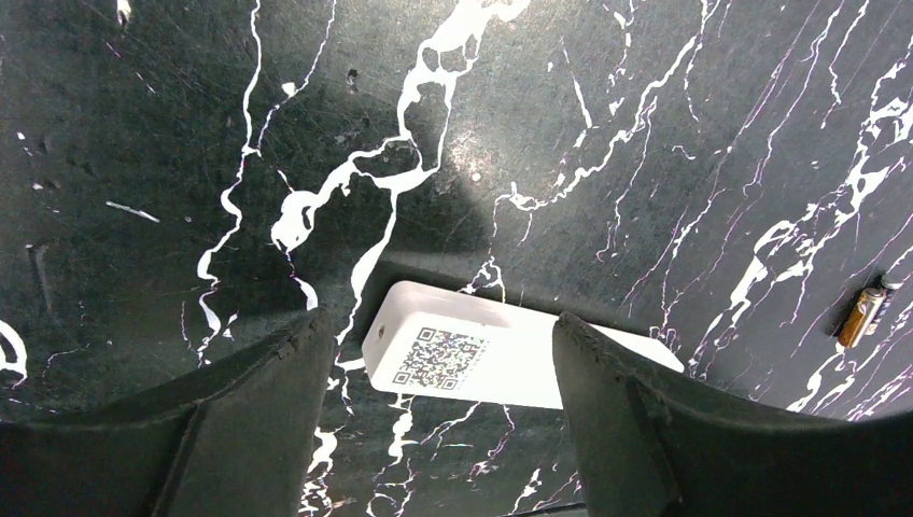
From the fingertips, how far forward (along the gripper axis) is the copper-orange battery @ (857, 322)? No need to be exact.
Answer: 7 cm
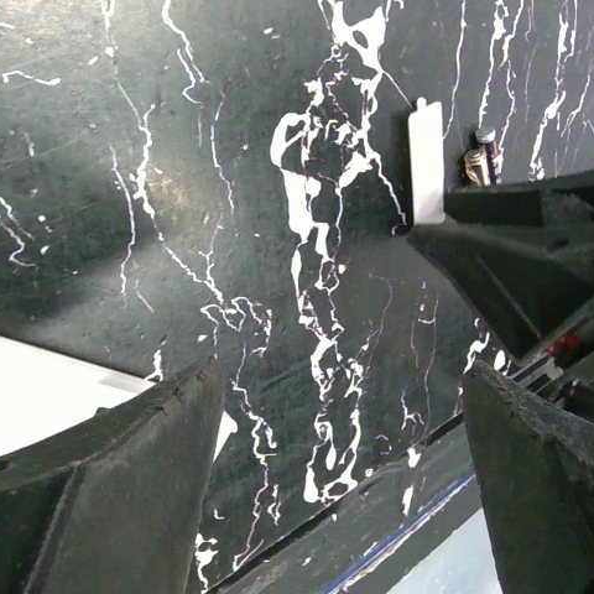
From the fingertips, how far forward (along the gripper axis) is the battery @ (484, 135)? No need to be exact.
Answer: 16 cm
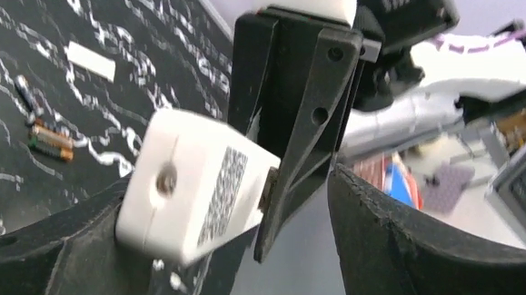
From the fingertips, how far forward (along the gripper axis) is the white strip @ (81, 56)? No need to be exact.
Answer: 28 cm
